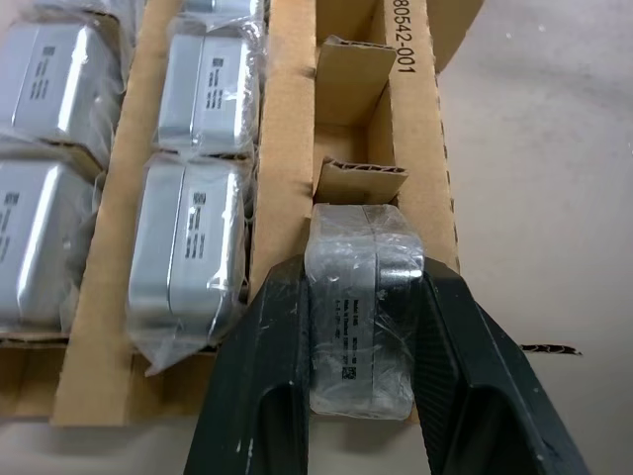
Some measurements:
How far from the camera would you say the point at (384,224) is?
3.4 inches.
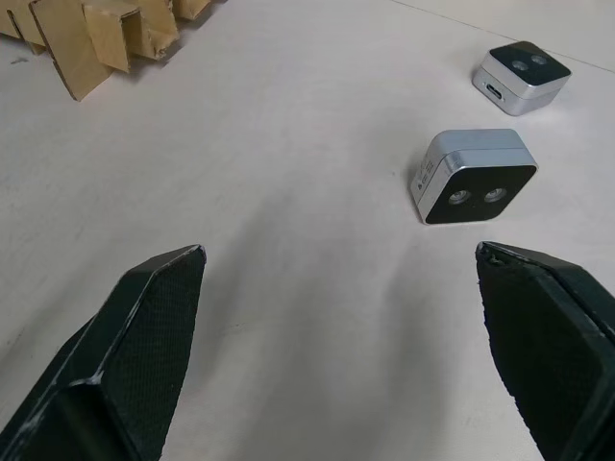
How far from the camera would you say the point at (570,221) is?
7.5 inches.
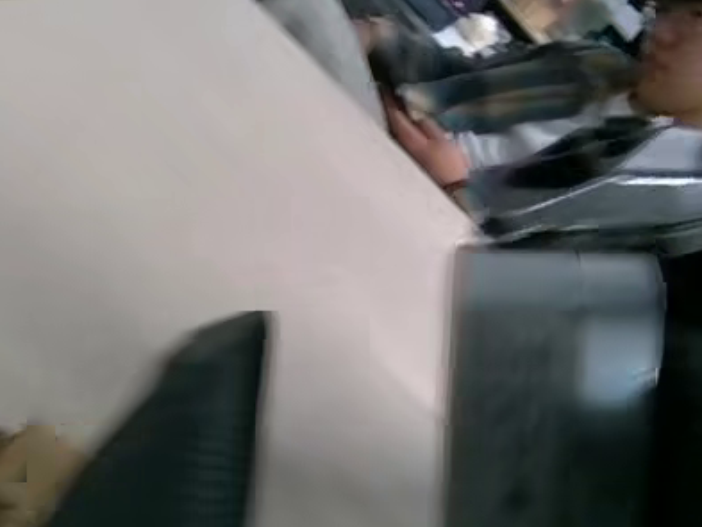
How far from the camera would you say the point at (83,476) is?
2.8 inches.
